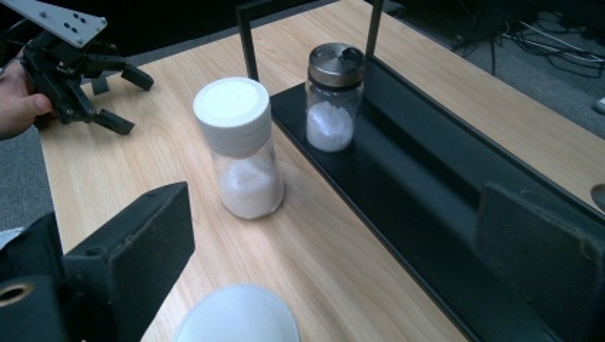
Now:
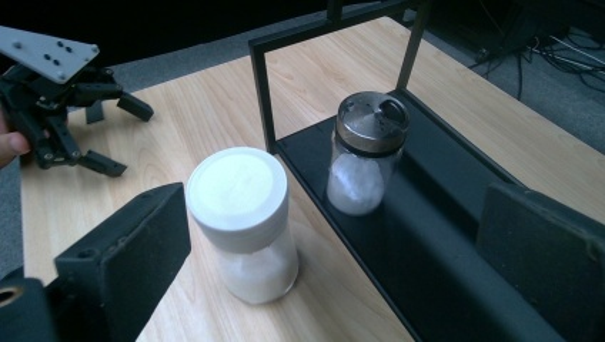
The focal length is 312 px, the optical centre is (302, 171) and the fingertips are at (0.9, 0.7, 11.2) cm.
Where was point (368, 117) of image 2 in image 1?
[333, 60]
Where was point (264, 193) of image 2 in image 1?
[254, 104]
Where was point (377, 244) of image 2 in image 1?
[349, 172]
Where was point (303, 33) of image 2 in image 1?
[283, 0]
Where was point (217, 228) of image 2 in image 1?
[216, 126]
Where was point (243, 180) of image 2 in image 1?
[235, 96]
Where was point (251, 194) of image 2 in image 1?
[241, 104]
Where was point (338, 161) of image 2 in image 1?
[314, 106]
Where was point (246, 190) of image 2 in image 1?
[237, 102]
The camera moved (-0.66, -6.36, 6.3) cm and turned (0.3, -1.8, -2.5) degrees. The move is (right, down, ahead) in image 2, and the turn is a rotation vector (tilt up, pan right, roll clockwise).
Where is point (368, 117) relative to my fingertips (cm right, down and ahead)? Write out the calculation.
Match in image 1: (333, 60)
Lens distortion: small
Without the rotation = (333, 60) rotated by (-0.3, 1.8, 2.5) degrees = (348, 63)
Disparity in y = 63 − 117 = -54 px
Pixels from centre = 63 − 171 = -108 px
Depth = (focal length × move down − pixels from centre × move ahead) / disparity = (312 × (-6.36) − (-108) × 6.3) / (-54) = (-1984.32 − (-680.4)) / (-54) = -1303.92 / (-54) = 24.1 cm
Right of the camera = (x − centre x) × depth / focal length = (368 − 302) × 24.1 / 312 = 5.1 cm
Down from the camera = (y − centre y) × depth / focal length = (117 − 171) × 24.1 / 312 = -4.2 cm
From the fingertips = (right, down, depth) − fingertips = (5.1, -4.2, 24.1) − (0.9, 0.7, 11.2) = (4.2, -4.9, 12.9) cm
Between the fingers? no
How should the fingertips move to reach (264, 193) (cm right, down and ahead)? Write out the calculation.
Match in image 1: (254, 104)
Lens distortion: small
Without the rotation = (254, 104) rotated by (-0.3, 1.8, 2.5) degrees = (267, 104)
Disparity in y = 104 − 193 = -89 px
Pixels from centre = 104 − 171 = -67 px
Depth = (focal length × move down − pixels from centre × move ahead) / disparity = (312 × (-6.36) − (-67) × 6.3) / (-89) = (-1984.32 − (-422.1)) / (-89) = -1562.22 / (-89) = 17.6 cm
Right of the camera = (x − centre x) × depth / focal length = (264 − 302) × 17.6 / 312 = -2.1 cm
Down from the camera = (y − centre y) × depth / focal length = (193 − 171) × 17.6 / 312 = 1.2 cm
From the fingertips = (right, down, depth) − fingertips = (-2.1, 1.2, 17.6) − (0.9, 0.7, 11.2) = (-3.0, 0.5, 6.4) cm
Between the fingers? no
